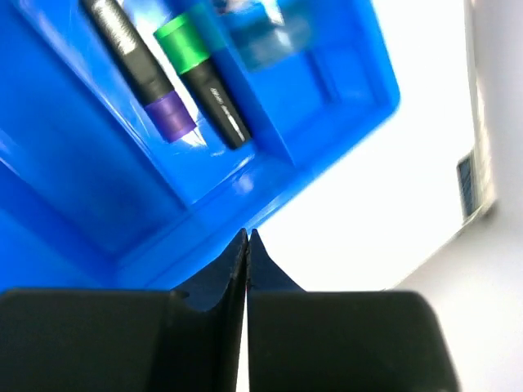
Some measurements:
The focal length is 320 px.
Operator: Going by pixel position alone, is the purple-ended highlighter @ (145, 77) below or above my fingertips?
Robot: above
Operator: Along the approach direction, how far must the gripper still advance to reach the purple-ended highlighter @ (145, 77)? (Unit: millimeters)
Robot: 131 millimeters
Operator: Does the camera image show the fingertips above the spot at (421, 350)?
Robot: yes
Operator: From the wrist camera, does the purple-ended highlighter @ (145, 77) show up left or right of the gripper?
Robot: left
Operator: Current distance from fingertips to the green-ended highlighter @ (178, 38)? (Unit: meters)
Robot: 0.164 meters
